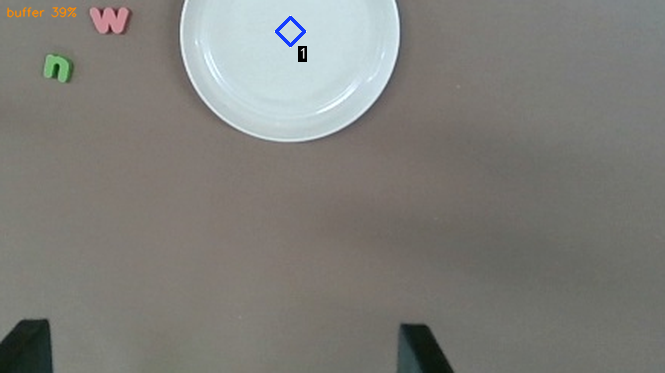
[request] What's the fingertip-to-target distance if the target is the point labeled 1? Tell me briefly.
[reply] Roughly 0.418 m.
